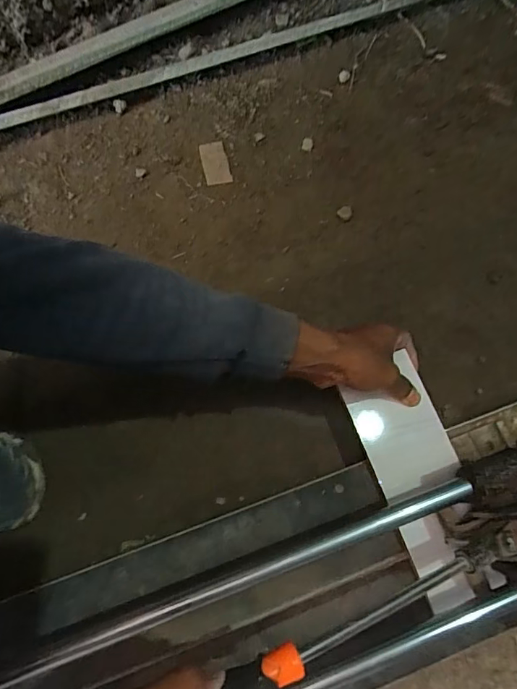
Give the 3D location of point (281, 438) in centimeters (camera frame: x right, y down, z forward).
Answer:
(2.6, 11.1, 52.0)

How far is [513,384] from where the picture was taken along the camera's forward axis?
0.573 metres

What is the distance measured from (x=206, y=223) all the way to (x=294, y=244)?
12.4 cm

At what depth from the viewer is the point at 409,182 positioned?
65.8 centimetres

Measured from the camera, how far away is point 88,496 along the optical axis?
486 mm

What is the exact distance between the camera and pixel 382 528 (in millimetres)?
402

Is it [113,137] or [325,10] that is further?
[325,10]

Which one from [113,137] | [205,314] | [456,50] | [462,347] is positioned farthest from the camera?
[456,50]

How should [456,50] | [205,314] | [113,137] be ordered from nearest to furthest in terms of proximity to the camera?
1. [205,314]
2. [113,137]
3. [456,50]

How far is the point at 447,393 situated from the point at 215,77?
0.560 meters

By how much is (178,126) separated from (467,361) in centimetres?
51.7

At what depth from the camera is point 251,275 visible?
587 mm

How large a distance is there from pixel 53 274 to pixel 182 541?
0.310m

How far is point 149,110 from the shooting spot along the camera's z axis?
2.169 feet

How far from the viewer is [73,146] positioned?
0.637 metres

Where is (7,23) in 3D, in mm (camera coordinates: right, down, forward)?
(-338, -429, 593)

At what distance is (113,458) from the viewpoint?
1.642 feet

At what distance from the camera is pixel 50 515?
475mm

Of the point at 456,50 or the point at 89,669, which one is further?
the point at 456,50

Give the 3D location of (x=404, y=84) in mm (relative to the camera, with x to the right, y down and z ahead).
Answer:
(224, -403, 718)

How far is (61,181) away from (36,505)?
1.407 ft

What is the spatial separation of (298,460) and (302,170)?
408 mm

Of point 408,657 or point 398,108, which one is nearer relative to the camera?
point 408,657
